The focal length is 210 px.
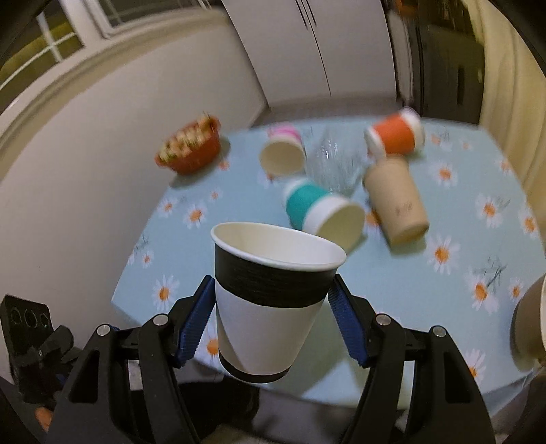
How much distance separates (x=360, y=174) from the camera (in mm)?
284

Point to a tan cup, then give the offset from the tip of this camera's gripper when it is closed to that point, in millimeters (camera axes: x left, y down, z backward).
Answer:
[396, 198], offset (-133, -67, -64)

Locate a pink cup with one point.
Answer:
(283, 154)

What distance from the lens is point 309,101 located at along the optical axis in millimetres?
1383

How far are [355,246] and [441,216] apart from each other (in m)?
0.135

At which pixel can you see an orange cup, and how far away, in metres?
(396, 137), 0.255 metres

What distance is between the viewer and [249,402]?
0.446 metres

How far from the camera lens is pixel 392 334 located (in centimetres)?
6.1

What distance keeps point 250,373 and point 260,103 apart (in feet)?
5.546

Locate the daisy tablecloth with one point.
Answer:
(444, 307)

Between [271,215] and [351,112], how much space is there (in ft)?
4.166

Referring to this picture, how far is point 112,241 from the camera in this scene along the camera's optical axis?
0.557 meters

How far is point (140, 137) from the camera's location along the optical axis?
0.621 meters

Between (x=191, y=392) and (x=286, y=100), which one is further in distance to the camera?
(x=286, y=100)

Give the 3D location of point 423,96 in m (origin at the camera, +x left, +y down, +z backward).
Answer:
(-0.823, -0.704, -0.731)

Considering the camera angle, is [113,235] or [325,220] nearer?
[325,220]

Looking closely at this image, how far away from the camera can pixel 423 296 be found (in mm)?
174

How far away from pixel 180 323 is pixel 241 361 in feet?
0.165

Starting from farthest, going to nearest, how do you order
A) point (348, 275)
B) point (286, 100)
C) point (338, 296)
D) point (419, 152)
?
point (286, 100), point (419, 152), point (348, 275), point (338, 296)

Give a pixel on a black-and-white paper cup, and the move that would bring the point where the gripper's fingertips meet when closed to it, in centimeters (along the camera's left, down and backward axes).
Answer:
[270, 301], offset (0.1, -0.6, 4.5)

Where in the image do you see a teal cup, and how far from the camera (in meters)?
(321, 212), 0.198 meters

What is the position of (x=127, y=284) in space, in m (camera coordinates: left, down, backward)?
(0.289, 0.116, -0.340)

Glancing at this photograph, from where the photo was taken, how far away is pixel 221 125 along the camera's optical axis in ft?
3.494
